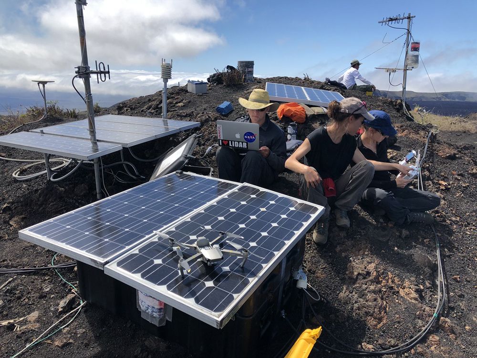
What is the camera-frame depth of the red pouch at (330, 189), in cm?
381.6
